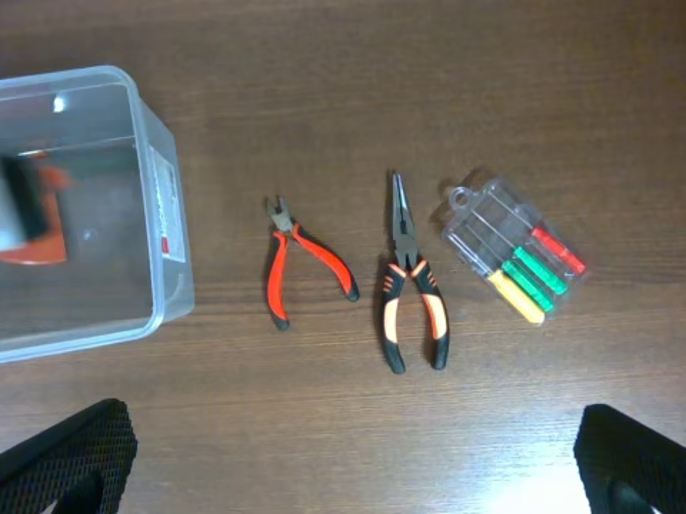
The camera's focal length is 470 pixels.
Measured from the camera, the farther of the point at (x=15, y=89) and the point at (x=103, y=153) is the point at (x=103, y=153).
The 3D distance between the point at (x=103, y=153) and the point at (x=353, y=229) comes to 23.2 centimeters.
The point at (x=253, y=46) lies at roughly 41.9 centimeters from the camera.
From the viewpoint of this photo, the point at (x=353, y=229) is 40.5 centimeters away.
